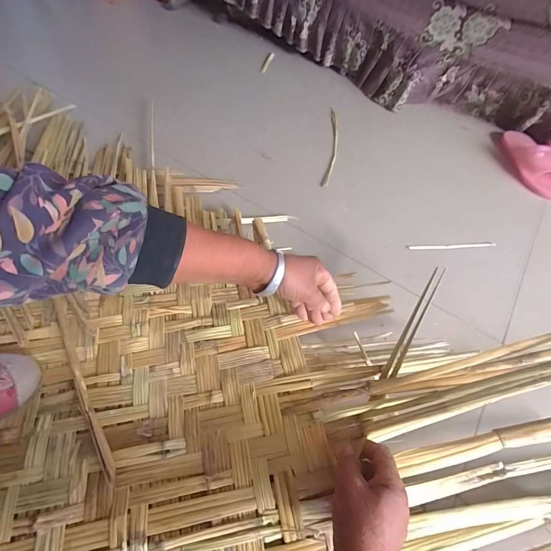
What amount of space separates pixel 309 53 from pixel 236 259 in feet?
3.219

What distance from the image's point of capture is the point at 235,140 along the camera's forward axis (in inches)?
61.36

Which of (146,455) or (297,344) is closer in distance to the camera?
(146,455)

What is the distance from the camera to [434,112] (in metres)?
0.889

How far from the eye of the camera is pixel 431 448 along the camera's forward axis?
0.379 metres

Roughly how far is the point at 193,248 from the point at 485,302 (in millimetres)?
527

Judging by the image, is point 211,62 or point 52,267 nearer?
point 52,267

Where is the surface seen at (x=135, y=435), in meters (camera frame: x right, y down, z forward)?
(-0.173, 0.198, 0.396)

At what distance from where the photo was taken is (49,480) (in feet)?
1.206

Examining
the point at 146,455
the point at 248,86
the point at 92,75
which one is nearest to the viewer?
the point at 146,455

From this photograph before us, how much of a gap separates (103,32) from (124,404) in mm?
1699

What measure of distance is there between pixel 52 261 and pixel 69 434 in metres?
0.265

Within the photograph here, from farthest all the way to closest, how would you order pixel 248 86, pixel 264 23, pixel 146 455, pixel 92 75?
pixel 92 75 > pixel 248 86 > pixel 264 23 > pixel 146 455

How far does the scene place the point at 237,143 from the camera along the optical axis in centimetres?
153.2

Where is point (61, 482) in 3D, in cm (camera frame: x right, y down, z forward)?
(-24.5, 23.7, 36.7)

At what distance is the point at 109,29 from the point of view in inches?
55.06

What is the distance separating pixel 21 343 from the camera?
1.476 ft

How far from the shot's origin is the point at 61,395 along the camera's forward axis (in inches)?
16.72

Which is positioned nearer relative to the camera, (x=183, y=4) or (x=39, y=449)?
(x=39, y=449)

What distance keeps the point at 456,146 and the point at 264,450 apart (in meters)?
0.862

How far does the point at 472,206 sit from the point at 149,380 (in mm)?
721

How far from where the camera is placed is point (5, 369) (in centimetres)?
40.7

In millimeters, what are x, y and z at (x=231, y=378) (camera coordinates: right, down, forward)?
(-59, 139, 430)
